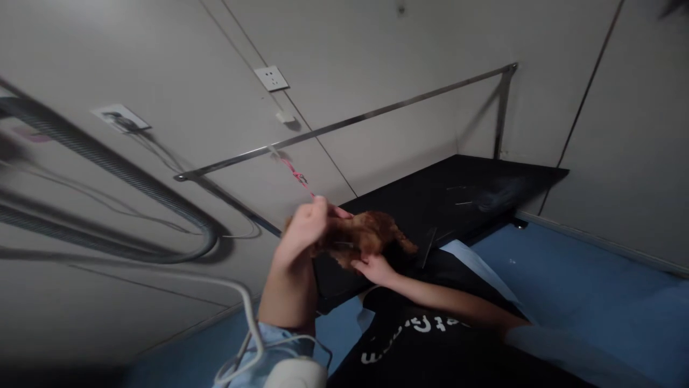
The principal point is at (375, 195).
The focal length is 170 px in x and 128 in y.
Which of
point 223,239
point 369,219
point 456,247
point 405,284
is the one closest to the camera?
point 405,284

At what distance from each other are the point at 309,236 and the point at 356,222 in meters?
0.238

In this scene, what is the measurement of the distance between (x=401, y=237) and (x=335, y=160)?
66.2 centimetres

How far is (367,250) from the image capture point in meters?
0.365

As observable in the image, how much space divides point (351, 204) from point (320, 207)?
95.2 cm

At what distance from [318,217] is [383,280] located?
0.853ft

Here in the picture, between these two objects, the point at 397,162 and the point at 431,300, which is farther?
the point at 397,162

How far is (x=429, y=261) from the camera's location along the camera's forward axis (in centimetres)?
59.7

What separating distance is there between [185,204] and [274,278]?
1032mm

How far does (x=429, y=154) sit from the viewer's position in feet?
4.032

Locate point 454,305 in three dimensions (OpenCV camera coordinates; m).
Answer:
(0.148, 0.275, 0.320)

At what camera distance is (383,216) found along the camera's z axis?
607 mm

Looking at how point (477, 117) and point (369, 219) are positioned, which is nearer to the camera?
point (369, 219)

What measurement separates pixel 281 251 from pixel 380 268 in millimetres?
234

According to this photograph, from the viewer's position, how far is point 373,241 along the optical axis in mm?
373

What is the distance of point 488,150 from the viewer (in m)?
1.062

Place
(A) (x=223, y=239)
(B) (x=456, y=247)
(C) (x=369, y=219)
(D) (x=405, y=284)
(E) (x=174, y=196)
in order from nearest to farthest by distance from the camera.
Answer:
(D) (x=405, y=284), (C) (x=369, y=219), (B) (x=456, y=247), (E) (x=174, y=196), (A) (x=223, y=239)

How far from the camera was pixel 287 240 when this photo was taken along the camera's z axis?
24.6 cm

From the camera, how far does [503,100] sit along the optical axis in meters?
0.795

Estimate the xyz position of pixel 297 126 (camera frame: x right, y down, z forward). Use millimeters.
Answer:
(-360, -413, 777)

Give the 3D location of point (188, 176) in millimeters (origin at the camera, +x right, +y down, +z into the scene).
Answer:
(-553, -74, 502)

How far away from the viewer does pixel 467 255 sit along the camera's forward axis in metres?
0.594

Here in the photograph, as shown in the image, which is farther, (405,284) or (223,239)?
(223,239)
